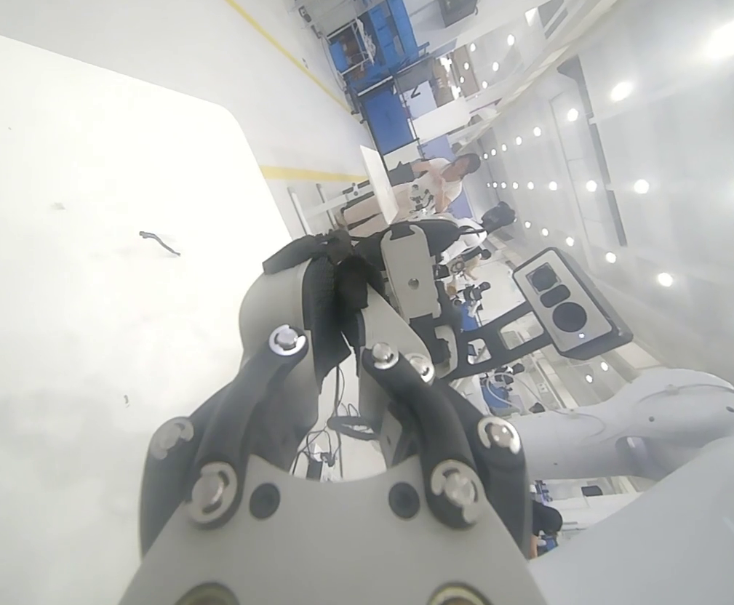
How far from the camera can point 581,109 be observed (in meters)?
6.646

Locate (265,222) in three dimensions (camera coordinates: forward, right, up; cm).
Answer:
(66.8, -22.3, 17.6)

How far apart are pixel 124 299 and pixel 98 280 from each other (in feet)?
0.106

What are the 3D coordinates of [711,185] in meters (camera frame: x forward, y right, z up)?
(5.312, 5.330, 1.874)

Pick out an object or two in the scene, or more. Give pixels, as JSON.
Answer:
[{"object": "short loose black zip tie", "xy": [162, 243]}]

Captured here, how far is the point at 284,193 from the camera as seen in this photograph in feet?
7.606

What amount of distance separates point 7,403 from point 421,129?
26.396 ft

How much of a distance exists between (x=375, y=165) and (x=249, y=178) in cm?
197.3

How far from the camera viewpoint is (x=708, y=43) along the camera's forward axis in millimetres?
4748

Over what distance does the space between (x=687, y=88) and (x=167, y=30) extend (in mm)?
7323

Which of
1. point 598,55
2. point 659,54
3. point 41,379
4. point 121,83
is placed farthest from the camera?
point 598,55

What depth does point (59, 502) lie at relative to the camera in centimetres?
25.7

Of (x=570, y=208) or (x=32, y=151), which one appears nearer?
(x=32, y=151)

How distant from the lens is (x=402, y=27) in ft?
17.831

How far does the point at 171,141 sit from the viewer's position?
0.468 metres

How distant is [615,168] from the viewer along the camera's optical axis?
663.8 centimetres

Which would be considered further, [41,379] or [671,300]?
[671,300]

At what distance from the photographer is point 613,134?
252.59 inches
